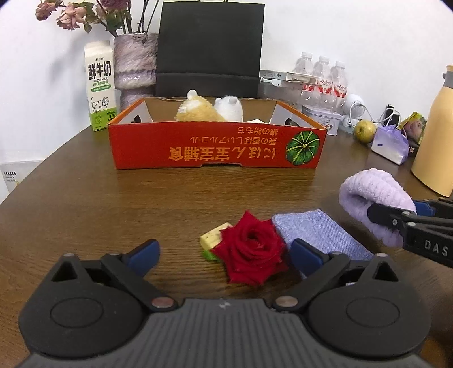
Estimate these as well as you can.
Give the position of the red rose in the camera frame (x right, y down, z forward), in cm. (1.9, 4.4, 14.0)
